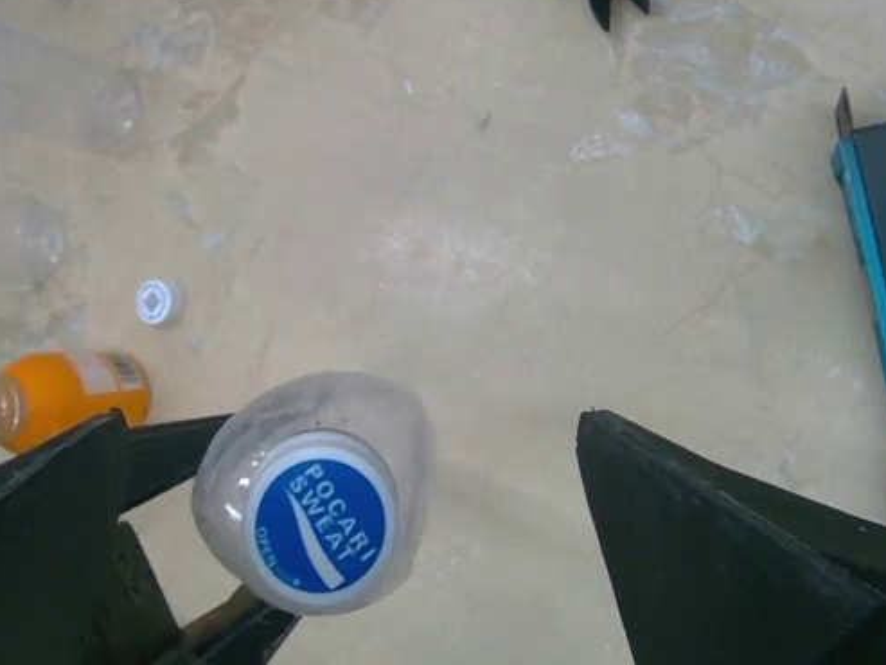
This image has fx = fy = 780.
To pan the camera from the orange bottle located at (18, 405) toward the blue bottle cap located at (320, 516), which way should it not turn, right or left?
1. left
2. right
1.
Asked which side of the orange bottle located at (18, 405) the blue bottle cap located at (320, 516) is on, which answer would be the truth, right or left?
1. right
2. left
1.
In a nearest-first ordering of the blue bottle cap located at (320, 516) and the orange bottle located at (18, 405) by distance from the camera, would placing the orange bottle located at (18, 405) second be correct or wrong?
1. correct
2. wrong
1.
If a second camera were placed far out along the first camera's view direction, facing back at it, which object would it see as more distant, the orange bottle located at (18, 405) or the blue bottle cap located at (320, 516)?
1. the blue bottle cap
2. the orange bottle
1.
